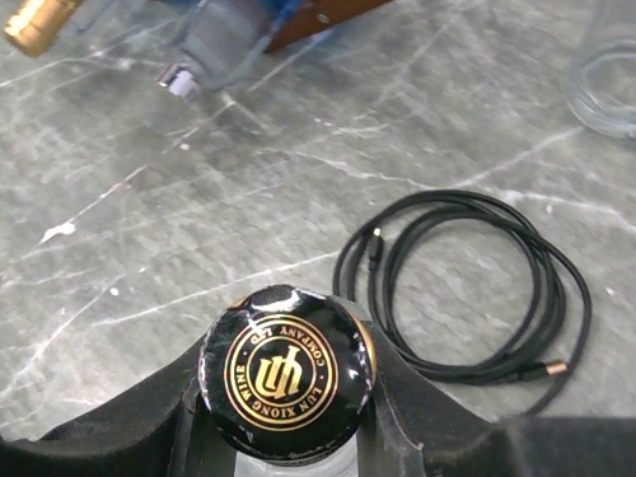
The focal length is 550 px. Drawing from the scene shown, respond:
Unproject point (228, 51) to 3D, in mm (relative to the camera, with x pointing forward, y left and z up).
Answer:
(439, 70, 146)

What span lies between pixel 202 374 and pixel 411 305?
0.34m

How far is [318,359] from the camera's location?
3.65 inches

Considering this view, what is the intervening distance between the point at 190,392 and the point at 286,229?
366 mm

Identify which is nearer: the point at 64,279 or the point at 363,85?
the point at 64,279

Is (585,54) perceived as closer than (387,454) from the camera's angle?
No

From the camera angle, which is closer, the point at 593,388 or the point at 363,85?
the point at 593,388

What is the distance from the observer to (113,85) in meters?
0.54

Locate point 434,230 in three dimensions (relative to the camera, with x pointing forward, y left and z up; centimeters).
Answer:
(44.0, -9.2, 0.6)

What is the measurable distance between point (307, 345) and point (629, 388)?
36.7 cm

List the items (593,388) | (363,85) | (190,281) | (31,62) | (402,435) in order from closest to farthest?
(402,435) < (593,388) < (190,281) < (363,85) < (31,62)

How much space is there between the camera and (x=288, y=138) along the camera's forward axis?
490mm

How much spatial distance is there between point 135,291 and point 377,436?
39.9 cm

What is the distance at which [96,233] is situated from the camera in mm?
481

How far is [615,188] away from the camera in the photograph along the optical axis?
43.2cm

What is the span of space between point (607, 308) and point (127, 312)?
370mm

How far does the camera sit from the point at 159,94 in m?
0.53

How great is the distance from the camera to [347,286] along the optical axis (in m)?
0.42

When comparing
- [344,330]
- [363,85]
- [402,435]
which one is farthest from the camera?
[363,85]

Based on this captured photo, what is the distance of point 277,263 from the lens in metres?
0.45

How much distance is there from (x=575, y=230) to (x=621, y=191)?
0.05m

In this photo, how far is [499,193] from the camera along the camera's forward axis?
443 millimetres

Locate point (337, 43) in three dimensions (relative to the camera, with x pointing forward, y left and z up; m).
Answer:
(0.521, -0.018, 0.181)
